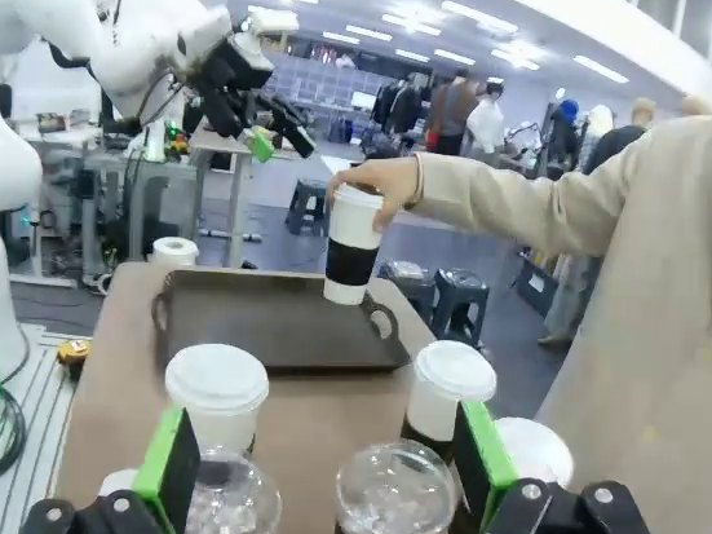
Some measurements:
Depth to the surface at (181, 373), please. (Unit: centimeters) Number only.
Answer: 36.3
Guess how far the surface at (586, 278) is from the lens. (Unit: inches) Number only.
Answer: 103.5
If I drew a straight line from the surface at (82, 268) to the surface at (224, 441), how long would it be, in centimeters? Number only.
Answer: 246.4
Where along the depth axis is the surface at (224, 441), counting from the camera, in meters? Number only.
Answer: 0.371
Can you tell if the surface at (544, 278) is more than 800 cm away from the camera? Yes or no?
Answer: no
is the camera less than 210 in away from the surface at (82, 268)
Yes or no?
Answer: yes
